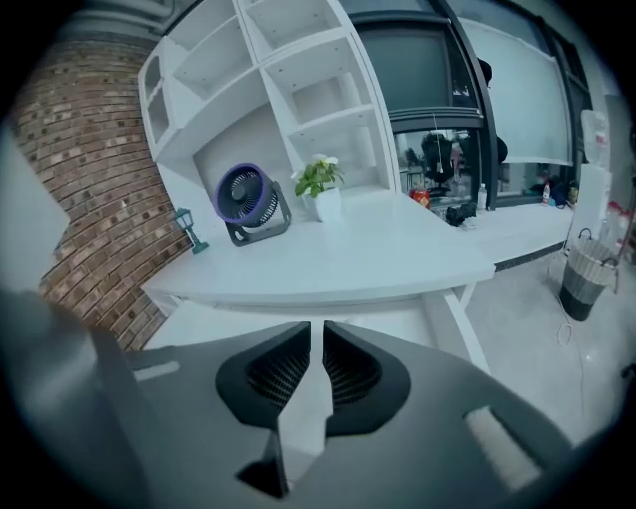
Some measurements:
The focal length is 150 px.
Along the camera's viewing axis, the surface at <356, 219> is 30.9 centimetres out.
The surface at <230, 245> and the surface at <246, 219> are 17.7 centimetres apart.
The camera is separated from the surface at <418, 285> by 13.3 centimetres.
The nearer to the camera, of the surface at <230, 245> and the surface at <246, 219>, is the surface at <246, 219>.
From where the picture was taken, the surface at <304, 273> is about 20.6 centimetres away.
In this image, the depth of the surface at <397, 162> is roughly 35.4 centimetres.
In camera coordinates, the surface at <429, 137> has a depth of 71.7 centimetres.
